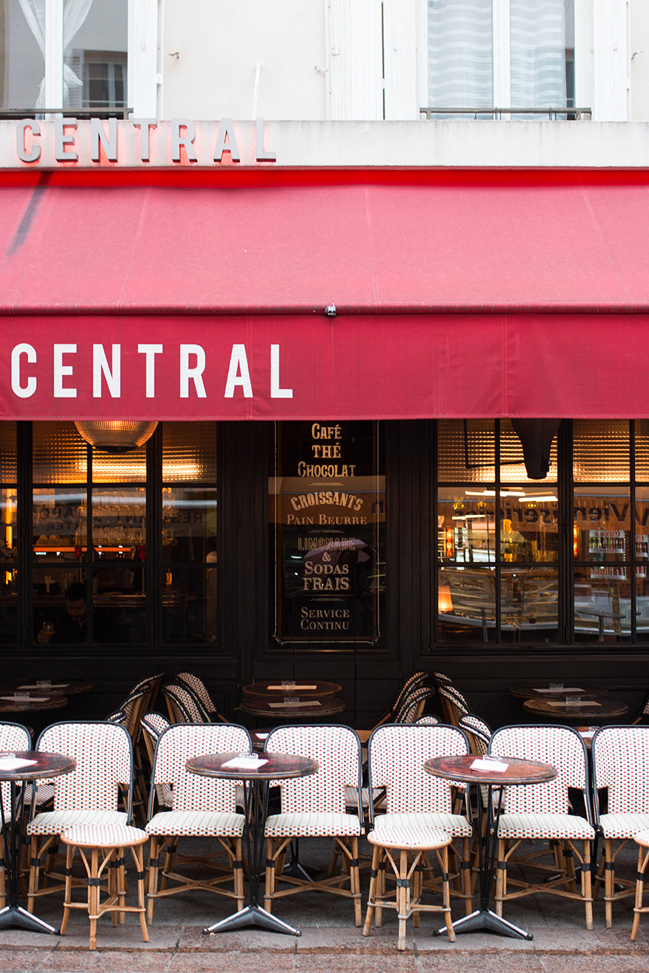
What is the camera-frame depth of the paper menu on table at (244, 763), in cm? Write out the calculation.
Opposite edges: (221, 766), (267, 760)
Physical size parallel to the image plane: about 25.8 cm
Size in the image = sqrt((267 - 221)^2 + (766 - 760)^2) = 46 px
Focal length: about 1050 px
Distance = focal length * physical size / size in the image = 1050 * 25.8 / 46 = 588.9 cm
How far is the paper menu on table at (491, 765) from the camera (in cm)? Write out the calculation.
Opposite edges: (472, 762), (508, 765)
Physical size parallel to the image plane: about 20.3 cm
Size in the image = sqrt((508 - 472)^2 + (765 - 762)^2) = 36 px
Distance = focal length * physical size / size in the image = 1050 * 20.3 / 36 = 592.1 cm
